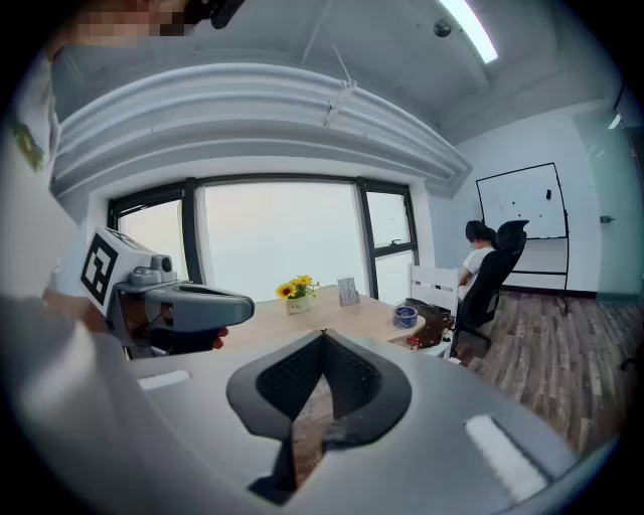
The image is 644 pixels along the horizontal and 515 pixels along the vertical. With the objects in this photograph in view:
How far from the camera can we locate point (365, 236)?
5.408 feet

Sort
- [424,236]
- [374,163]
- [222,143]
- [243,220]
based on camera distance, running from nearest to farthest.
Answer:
[222,143]
[243,220]
[374,163]
[424,236]

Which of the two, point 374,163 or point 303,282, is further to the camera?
point 374,163

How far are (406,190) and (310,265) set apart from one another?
1.735 meters

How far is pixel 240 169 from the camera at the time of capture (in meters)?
1.074

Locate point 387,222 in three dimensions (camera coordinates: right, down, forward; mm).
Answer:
(831, -422, 1873)

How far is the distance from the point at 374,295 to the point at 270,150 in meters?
1.744

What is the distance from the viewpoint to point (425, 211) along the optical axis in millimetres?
1806

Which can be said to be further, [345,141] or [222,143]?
[345,141]

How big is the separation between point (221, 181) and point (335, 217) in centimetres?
113.8

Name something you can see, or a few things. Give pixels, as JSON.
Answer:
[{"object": "tape", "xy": [405, 316]}]

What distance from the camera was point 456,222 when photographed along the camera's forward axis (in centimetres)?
199.6

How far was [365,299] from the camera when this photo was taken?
2.572 feet

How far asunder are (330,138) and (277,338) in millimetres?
1533

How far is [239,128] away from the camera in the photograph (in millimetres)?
833

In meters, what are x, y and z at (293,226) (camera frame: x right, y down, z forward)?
(-0.290, -0.266, 1.394)

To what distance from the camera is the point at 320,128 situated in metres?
1.016

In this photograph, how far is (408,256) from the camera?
6.697ft
